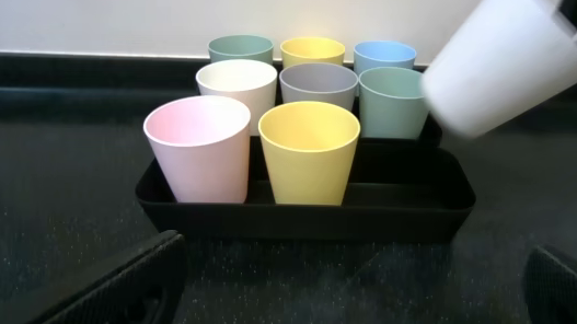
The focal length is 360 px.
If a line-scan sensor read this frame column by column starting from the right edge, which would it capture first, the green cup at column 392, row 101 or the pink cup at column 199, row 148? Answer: The green cup.
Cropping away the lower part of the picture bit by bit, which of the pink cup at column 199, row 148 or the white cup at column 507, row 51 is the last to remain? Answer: The white cup.
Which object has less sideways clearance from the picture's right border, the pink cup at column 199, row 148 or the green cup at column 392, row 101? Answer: The green cup.
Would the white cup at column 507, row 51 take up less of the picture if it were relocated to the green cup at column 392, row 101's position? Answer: Yes.
